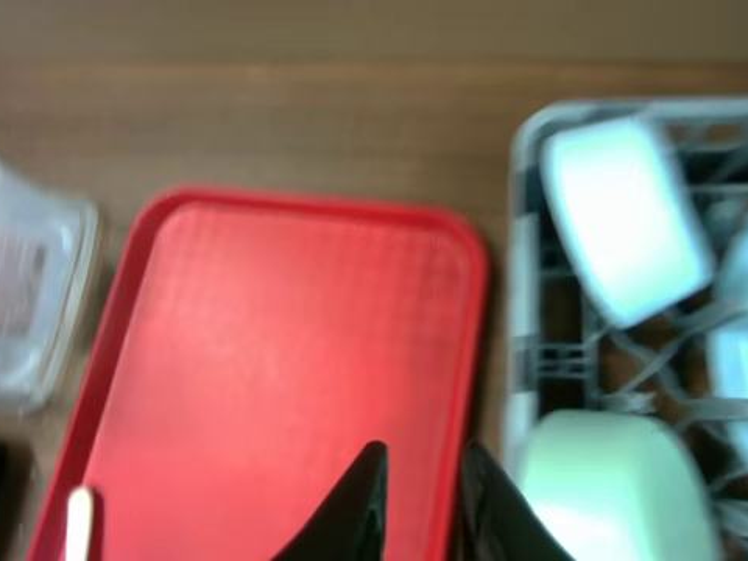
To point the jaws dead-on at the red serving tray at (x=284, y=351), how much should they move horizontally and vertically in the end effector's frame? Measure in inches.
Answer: The alignment correction needed for the red serving tray at (x=284, y=351) in the gripper's frame is 4.3 in to the left and 5.5 in down.
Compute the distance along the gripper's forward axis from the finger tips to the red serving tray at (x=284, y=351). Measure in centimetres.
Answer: About 25.7 cm.
